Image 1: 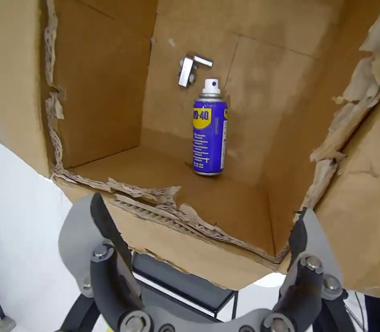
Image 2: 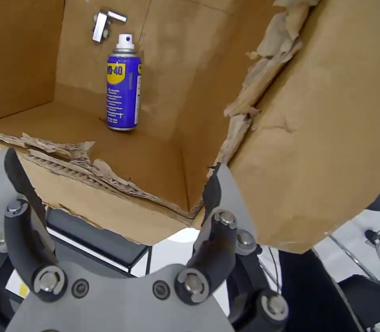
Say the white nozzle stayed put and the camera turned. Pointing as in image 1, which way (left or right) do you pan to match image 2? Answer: right
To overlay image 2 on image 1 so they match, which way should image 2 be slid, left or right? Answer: right
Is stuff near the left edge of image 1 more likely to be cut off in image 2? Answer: yes
